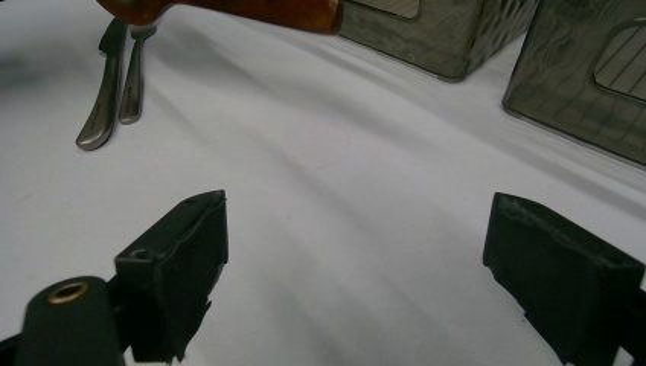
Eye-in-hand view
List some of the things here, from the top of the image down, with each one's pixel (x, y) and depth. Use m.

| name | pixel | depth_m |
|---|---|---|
| gray transparent plastic basket | [445, 38] | 0.201 |
| gray transparent plastic basket | [579, 72] | 0.155 |
| silver metal fork | [130, 112] | 0.223 |
| silver metal knife | [99, 124] | 0.213 |

